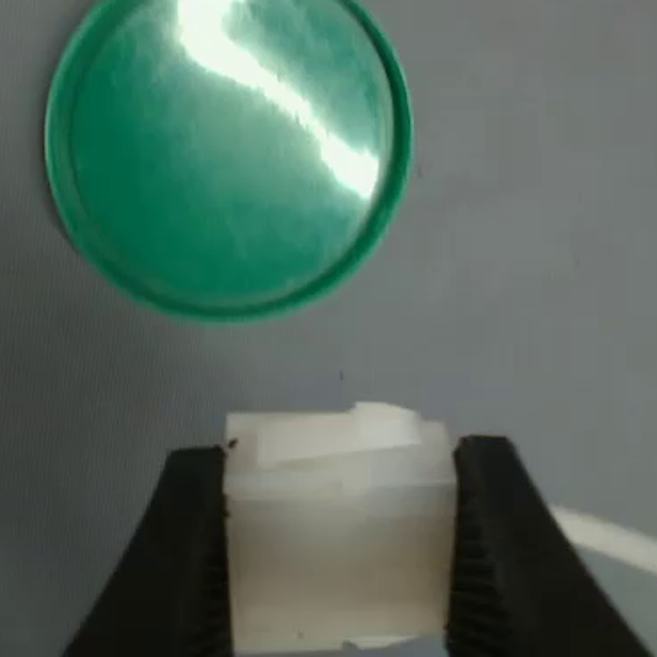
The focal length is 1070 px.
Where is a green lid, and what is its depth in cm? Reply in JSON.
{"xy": [228, 119], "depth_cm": 25.6}
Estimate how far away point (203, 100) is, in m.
0.254
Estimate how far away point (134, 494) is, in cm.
27.3
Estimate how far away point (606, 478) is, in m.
0.292
